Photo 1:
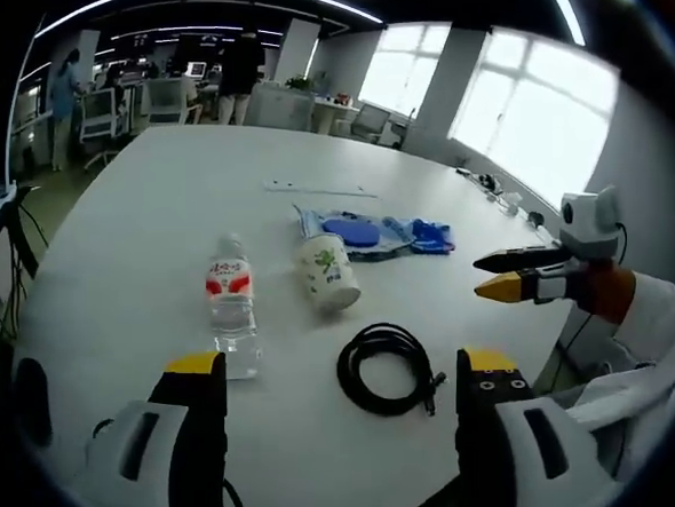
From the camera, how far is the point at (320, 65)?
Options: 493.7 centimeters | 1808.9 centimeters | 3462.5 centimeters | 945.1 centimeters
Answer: 493.7 centimeters
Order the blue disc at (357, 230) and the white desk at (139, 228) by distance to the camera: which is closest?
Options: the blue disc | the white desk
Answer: the white desk
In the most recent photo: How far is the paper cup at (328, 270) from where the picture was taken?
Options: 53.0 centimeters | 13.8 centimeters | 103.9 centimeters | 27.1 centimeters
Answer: 27.1 centimeters
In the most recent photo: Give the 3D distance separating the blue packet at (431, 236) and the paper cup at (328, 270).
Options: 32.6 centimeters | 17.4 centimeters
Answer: 32.6 centimeters
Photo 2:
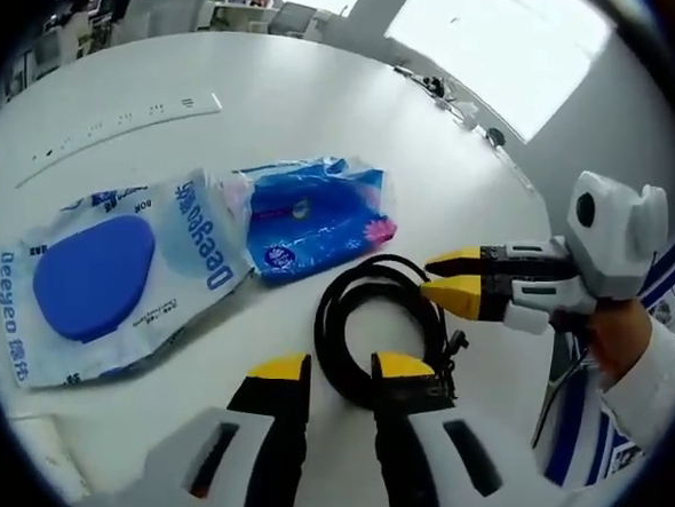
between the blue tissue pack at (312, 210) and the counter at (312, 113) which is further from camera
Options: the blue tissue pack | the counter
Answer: the counter
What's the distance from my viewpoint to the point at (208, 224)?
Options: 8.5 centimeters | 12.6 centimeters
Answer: 12.6 centimeters
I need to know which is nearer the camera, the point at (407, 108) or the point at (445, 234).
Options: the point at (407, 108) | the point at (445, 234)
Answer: the point at (445, 234)
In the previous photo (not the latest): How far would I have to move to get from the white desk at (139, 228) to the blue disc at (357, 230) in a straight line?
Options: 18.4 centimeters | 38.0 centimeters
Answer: 38.0 centimeters
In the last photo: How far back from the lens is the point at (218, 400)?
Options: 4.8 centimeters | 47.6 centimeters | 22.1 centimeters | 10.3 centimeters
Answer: 10.3 centimeters
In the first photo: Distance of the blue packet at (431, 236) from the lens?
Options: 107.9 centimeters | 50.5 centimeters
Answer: 50.5 centimeters
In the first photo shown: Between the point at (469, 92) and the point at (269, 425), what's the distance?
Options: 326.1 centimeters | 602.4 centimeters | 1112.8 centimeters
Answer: 326.1 centimeters
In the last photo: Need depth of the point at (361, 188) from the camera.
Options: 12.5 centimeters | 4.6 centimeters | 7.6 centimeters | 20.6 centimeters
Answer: 20.6 centimeters
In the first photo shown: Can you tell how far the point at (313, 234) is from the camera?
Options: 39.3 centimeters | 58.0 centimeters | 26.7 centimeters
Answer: 39.3 centimeters
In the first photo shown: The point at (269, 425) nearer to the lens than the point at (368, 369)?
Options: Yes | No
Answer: Yes
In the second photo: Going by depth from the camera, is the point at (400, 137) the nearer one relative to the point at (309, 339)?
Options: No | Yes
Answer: No
